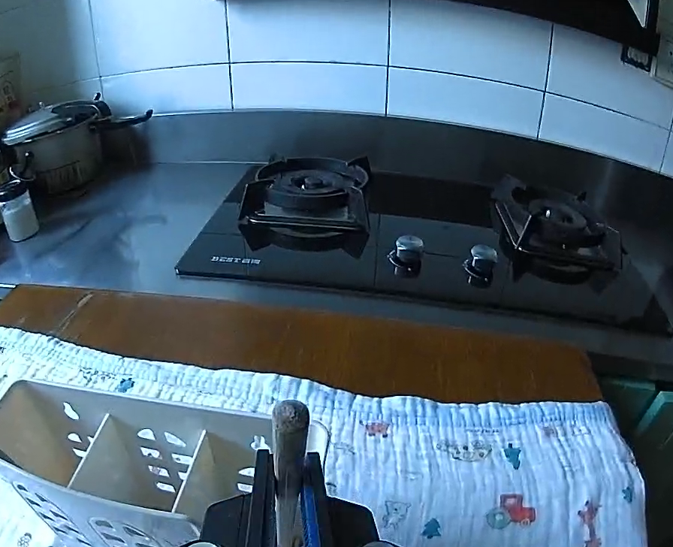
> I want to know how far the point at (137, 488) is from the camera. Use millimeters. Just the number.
259
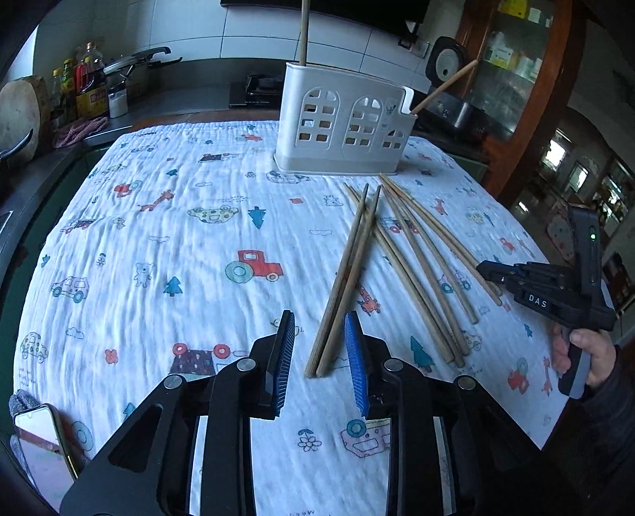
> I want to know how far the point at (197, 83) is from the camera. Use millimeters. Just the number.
746
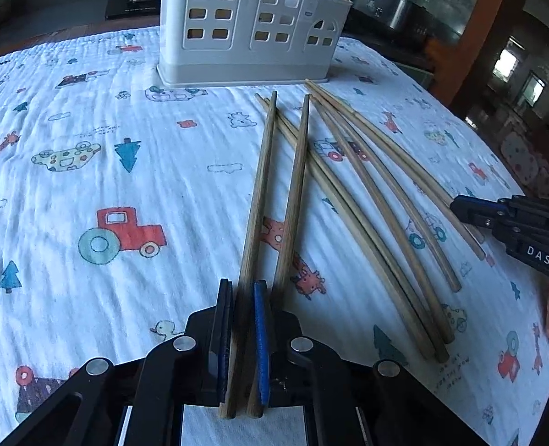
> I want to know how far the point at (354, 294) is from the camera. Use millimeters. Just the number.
146
